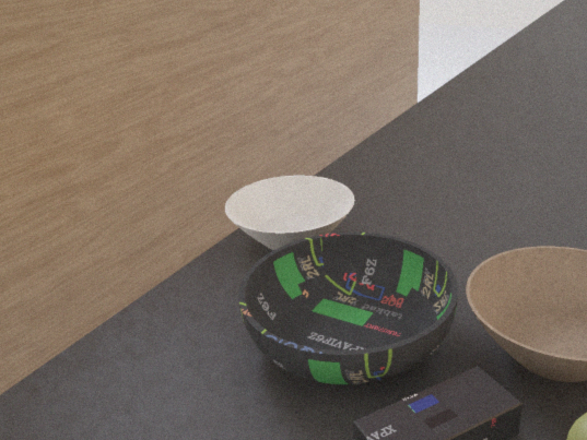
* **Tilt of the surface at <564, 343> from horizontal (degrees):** 0 deg
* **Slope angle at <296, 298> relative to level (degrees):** 41 deg
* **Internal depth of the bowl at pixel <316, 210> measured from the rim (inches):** 1.0 in
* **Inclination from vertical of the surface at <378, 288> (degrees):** 49 deg
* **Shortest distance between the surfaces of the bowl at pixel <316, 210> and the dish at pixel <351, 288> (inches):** 0.9 in
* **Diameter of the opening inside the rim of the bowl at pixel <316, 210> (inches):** 3.9 in
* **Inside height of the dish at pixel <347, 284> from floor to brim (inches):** 1.5 in
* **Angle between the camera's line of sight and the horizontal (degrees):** 27 deg
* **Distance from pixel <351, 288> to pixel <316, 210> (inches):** 4.5 in
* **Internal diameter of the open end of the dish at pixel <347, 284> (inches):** 4.9 in
